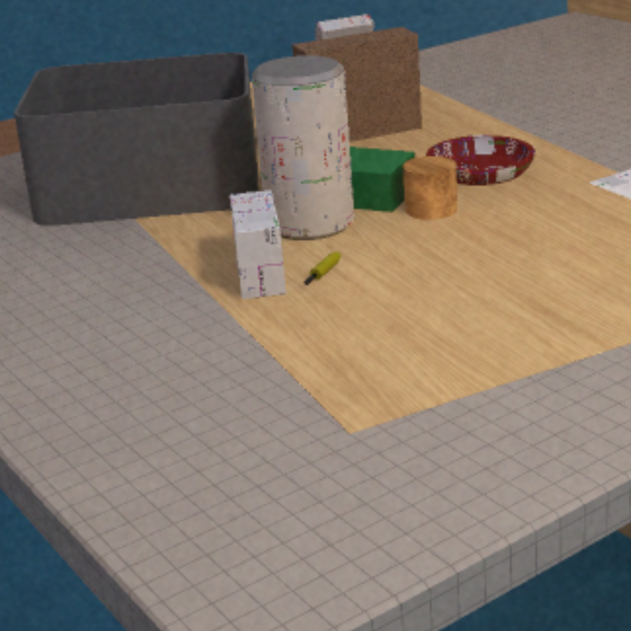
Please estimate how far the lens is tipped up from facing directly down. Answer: 64°
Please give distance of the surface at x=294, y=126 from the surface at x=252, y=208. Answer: 7.0 centimetres
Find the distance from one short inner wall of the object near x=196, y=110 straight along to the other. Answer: 17.2 centimetres
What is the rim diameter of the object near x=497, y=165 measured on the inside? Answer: 7.8 centimetres
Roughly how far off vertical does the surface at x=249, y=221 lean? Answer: 89°
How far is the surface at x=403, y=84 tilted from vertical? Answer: 0°
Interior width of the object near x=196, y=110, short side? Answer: 14.3 centimetres
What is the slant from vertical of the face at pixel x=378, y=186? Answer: 0°
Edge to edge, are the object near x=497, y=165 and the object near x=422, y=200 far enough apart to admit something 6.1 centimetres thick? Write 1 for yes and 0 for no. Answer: 0
